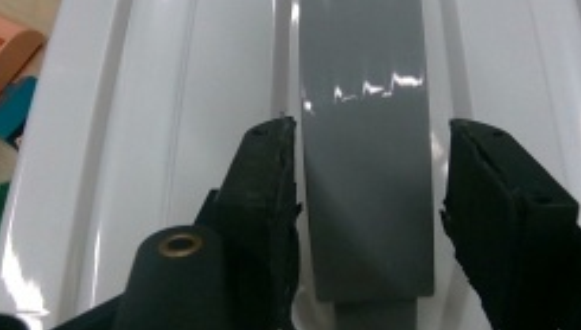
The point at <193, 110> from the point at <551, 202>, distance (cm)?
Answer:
13 cm
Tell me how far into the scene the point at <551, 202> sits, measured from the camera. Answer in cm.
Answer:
7 cm
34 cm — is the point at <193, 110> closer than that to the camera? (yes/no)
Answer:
yes
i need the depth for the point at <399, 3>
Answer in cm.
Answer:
11 cm
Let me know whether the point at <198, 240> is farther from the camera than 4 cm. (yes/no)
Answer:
yes
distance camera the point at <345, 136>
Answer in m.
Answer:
0.10 m
